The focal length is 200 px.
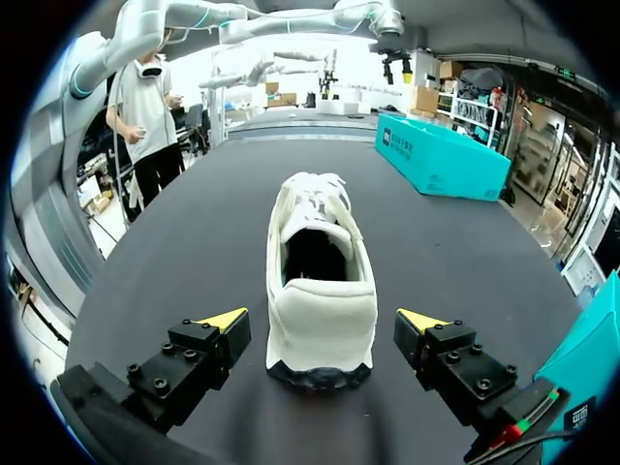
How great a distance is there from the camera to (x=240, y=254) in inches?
10.14

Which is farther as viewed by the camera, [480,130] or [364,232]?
[480,130]

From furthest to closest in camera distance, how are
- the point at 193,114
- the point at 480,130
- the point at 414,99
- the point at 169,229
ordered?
the point at 480,130 > the point at 414,99 > the point at 193,114 > the point at 169,229

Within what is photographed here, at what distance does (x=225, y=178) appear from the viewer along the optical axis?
17.89 inches

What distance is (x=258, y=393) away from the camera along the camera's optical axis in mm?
129

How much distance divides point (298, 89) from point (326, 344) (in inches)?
180.04

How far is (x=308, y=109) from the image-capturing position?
203.7cm

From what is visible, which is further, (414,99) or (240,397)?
(414,99)

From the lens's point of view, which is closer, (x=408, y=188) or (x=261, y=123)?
(x=408, y=188)

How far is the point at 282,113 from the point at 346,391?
2.14 m

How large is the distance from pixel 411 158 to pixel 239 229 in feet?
1.37

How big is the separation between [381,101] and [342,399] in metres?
4.75

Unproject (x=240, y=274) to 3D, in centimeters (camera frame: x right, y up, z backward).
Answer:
(-10.0, -4.4, -23.1)

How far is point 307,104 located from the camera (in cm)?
324.6

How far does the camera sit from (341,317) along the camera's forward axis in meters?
0.08

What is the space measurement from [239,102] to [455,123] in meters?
4.39

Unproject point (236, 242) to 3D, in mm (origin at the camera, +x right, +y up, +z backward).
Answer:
(-125, -6, -275)

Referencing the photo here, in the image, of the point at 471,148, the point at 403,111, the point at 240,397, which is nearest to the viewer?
the point at 240,397

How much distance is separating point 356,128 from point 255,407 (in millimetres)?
1317

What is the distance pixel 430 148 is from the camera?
14.13 inches

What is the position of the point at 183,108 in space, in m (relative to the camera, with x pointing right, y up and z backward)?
(-3.034, 2.818, -2.954)

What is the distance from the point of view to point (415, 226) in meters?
0.32

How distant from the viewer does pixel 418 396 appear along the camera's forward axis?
0.411 feet
